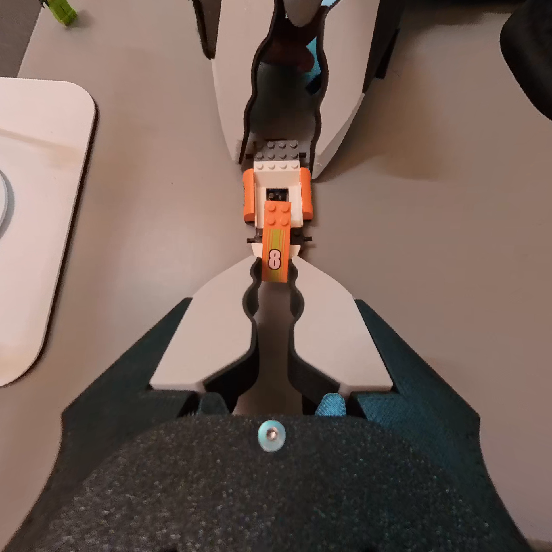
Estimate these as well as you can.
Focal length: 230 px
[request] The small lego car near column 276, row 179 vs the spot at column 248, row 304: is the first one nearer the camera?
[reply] No
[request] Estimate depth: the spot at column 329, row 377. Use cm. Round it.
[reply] 6 centimetres
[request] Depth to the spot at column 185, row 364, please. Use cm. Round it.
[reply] 7 centimetres
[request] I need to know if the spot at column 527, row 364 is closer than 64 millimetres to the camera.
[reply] No
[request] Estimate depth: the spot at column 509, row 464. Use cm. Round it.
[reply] 14 centimetres
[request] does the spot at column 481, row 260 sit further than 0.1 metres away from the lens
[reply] Yes
